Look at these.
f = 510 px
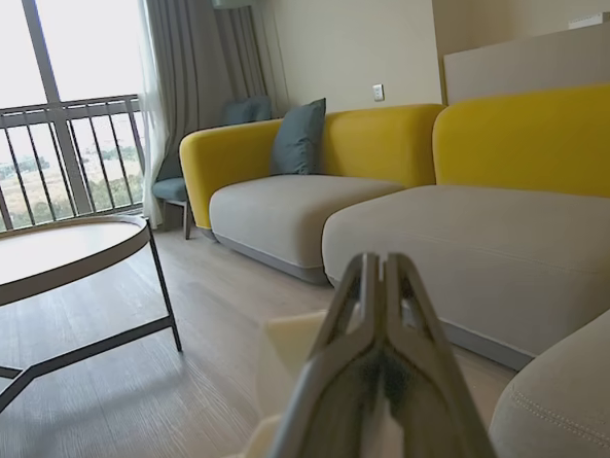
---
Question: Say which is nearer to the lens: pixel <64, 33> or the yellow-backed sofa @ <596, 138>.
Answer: yellow-backed sofa @ <596, 138>

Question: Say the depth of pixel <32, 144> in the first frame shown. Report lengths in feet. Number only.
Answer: 10.8

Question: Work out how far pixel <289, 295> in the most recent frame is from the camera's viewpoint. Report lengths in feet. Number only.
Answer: 6.5

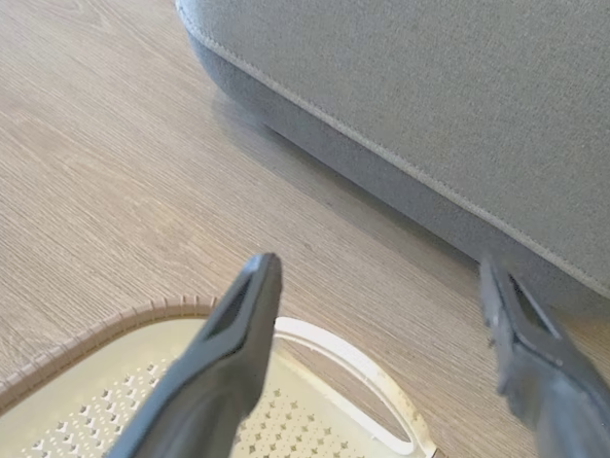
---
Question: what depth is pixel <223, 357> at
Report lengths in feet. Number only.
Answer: 0.3

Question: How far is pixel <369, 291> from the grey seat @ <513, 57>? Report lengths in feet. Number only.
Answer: 0.9

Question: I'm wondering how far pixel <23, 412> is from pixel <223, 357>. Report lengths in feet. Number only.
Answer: 0.7

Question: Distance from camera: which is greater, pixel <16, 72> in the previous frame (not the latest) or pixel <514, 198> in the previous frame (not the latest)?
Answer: pixel <16, 72> in the previous frame (not the latest)

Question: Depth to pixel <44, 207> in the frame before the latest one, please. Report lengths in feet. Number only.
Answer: 11.1

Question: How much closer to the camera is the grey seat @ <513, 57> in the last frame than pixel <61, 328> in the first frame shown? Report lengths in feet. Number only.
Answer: 5.8

